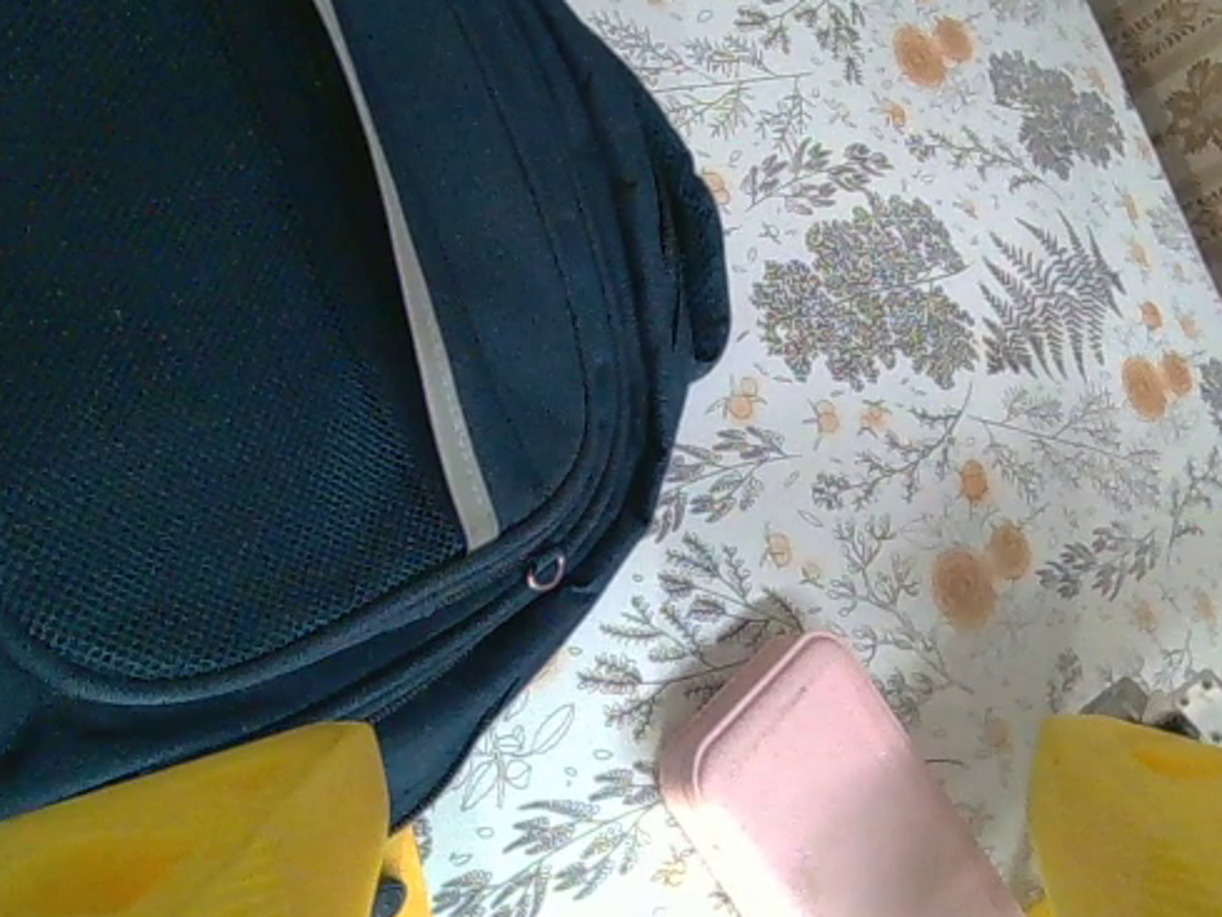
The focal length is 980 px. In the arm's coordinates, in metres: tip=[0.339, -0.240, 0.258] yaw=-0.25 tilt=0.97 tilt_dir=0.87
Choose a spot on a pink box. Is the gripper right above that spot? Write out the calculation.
Pink box: pixel (850, 868)
Where the gripper would land: (269, 793)
Offset right in the picture ≈ 0.191 m
Offset up in the picture ≈ -0.025 m
Picture right, in the arm's axes = (cos(yaw), sin(yaw)) = (cos(-0.25), sin(-0.25)) = (0.969, -0.247)
Picture up, in the arm's axes = (-sin(yaw), cos(yaw)) = (0.247, 0.969)
Move = offset right × picture right + offset up × picture up = 0.191 × (0.969, -0.247) + (-0.025) × (0.247, 0.969) = (0.179, -0.071) m
Target = tip + move = (0.339, -0.240) + (0.179, -0.071) = (0.518, -0.311) m
Distance to move = √(0.179² + (-0.071)²) = 0.193 m
Lined up (within 0.02 m)? 0.193 ≥ 0.02, so no
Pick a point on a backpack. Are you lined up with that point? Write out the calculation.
Backpack: pixel (308, 273)
Where the gripper would land: (269, 793)
Offset right in the picture ≈ -0.025 m (measured in the arm's xy plane; from this camera angle, the point appears right of the landing spot)
Offset up in the picture ≈ 0.112 m
Picture right, in the arm's axes = (cos(yaw), sin(yaw)) = (cos(-0.25), sin(-0.25)) = (0.969, -0.247)
Picture up, in the arm's axes = (-sin(yaw), cos(yaw)) = (0.247, 0.969)
Move = offset right × picture right + offset up × picture up = -0.025 × (0.969, -0.247) + 0.112 × (0.247, 0.969) = (0.003, 0.115) m
Target = tip + move = (0.339, -0.240) + (0.003, 0.115) = (0.342, -0.125) m
Distance to move = √(0.003² + 0.115²) = 0.115 m
Lined up (within 0.02 m)? 0.115 ≥ 0.02, so no
